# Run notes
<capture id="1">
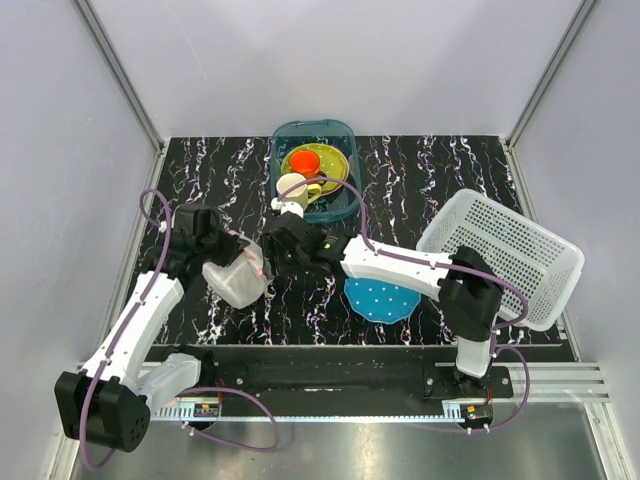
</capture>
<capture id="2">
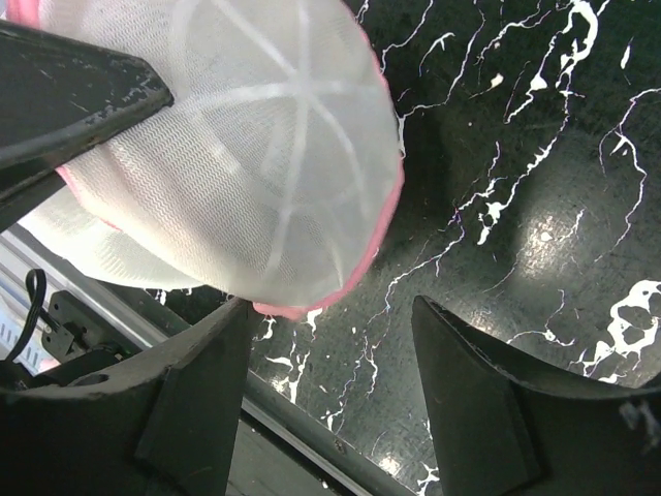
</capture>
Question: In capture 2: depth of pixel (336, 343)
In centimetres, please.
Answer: 28.5 centimeters

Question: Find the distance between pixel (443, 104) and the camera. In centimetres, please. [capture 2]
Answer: 23.3 centimeters

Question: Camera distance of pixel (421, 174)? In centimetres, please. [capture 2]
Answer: 24.4 centimeters

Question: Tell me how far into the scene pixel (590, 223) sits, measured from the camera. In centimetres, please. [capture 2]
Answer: 21.5 centimeters

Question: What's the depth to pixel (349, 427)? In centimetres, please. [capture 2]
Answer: 29.3 centimeters

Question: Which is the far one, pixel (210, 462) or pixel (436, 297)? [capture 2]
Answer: pixel (436, 297)

